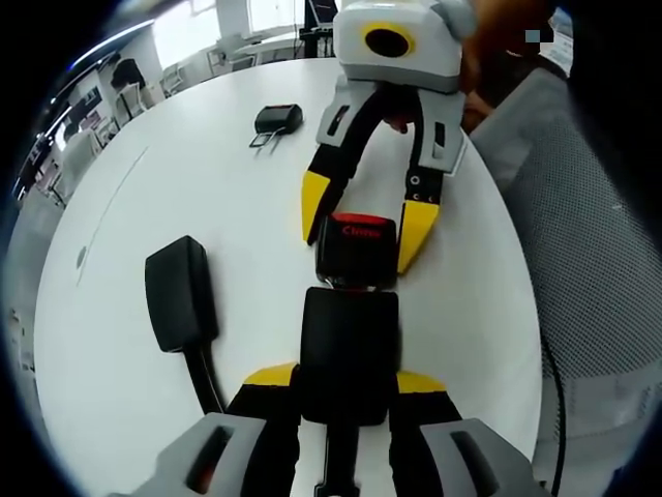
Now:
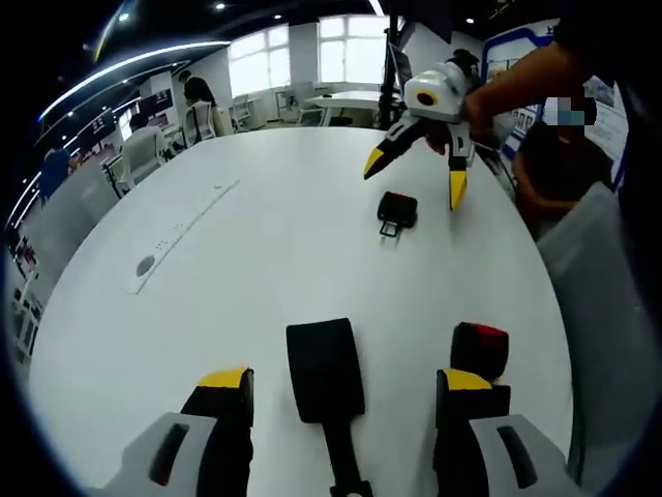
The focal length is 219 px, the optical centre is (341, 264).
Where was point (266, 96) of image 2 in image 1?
[197, 59]
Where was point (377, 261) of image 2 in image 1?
[248, 173]
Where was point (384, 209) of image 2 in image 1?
[259, 123]
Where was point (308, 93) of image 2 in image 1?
[237, 45]
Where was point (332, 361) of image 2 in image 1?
[175, 276]
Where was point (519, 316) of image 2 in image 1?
hidden
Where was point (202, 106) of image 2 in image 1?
[130, 89]
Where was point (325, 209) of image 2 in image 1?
[212, 142]
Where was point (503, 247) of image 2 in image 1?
hidden
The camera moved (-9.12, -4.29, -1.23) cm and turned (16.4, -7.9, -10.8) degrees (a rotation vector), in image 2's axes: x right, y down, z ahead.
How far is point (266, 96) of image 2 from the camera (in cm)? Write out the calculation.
Match in image 1: (197, 59)
Lens distortion: too large to triangulate
Depth ≈ 311.5 cm
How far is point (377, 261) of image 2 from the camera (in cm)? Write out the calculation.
Match in image 1: (248, 173)
Lens distortion: too large to triangulate
Depth ≈ 23.8 cm
